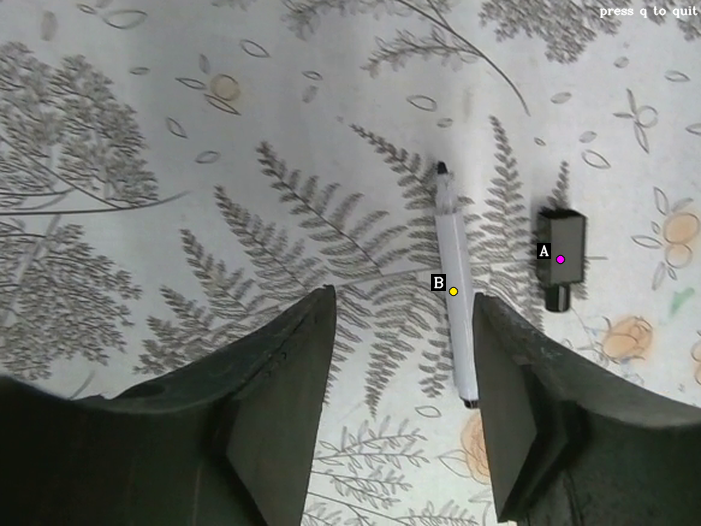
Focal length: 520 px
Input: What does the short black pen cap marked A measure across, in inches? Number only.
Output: 0.6
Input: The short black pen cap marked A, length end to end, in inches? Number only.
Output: 1.4
